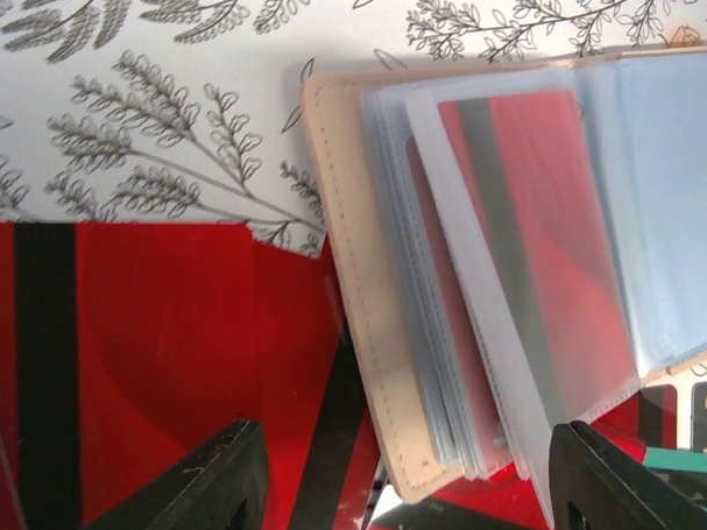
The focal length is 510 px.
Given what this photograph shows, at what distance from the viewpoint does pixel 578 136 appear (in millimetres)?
137

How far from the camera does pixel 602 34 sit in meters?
0.15

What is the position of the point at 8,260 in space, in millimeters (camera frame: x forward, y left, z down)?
(108, 69, -1)

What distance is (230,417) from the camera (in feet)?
0.39

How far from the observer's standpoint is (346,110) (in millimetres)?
119

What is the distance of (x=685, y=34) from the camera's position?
6.34 inches

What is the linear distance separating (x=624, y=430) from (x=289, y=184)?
129 millimetres

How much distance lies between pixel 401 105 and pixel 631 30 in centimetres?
9.7

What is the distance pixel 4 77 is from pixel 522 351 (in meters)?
0.12

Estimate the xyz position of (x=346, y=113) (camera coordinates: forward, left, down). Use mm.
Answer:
(119, 1, -36)

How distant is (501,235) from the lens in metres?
0.12

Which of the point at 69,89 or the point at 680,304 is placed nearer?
the point at 69,89

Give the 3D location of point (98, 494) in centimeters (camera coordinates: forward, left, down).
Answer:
(11.1, 5.4, 4.9)

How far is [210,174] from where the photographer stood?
0.12m

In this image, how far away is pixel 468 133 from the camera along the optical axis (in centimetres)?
11.6

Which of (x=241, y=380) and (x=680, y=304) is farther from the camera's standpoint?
(x=680, y=304)

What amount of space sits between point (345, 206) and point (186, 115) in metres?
0.04

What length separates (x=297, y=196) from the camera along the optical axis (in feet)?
0.41

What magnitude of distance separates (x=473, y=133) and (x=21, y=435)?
116 millimetres

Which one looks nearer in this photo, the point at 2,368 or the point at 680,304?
the point at 2,368

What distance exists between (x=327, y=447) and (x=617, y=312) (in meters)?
0.09
